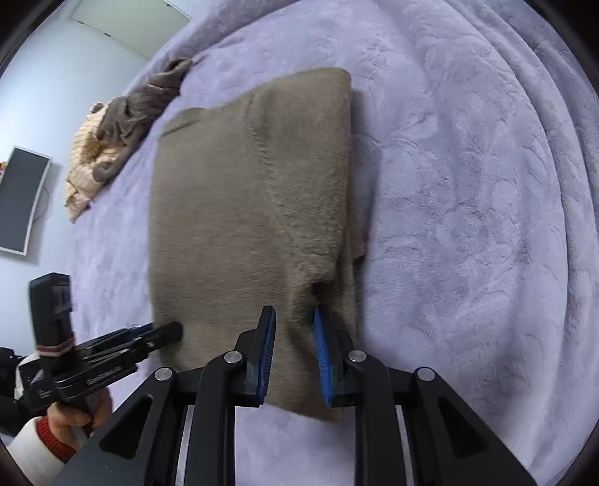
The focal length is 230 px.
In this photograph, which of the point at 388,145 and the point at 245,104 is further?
the point at 245,104

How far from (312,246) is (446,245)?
82 millimetres

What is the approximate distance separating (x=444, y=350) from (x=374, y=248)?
79 mm

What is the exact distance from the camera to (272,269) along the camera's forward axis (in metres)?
0.145

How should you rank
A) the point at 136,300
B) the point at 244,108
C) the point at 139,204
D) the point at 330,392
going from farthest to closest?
the point at 139,204, the point at 136,300, the point at 244,108, the point at 330,392

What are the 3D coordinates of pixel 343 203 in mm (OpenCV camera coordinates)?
(28, -29, 126)

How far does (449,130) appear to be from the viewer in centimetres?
11.8

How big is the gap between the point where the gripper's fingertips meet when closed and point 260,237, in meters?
0.057

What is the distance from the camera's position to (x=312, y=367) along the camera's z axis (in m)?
0.127

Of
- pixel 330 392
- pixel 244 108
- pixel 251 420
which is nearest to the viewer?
pixel 330 392

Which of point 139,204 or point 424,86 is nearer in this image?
point 424,86

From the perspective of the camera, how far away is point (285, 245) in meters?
0.136

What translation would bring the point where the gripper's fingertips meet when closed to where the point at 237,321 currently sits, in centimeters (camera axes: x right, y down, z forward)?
(-4.2, 1.2, 2.9)

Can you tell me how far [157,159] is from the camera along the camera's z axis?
22.3cm

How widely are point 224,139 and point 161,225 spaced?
10.0 cm

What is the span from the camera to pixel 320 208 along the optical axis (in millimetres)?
127

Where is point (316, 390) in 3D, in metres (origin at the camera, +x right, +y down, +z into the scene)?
(0.014, 0.083, 0.122)

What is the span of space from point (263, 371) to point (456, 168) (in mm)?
158

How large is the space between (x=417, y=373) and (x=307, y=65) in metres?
0.281

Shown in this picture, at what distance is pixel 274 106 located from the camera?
15.2 cm

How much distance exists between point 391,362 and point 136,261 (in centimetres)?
33.7

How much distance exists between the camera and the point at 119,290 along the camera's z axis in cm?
30.6

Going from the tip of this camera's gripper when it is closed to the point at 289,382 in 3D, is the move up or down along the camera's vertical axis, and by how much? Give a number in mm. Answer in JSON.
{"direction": "down", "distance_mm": 44}

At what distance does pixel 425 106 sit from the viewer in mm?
131

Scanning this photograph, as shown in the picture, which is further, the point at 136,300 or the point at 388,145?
the point at 136,300

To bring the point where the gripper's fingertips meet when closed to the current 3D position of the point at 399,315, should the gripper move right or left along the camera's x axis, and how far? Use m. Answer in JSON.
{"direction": "right", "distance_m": 0.063}

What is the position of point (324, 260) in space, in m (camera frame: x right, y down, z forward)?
(0.016, 0.003, 0.122)
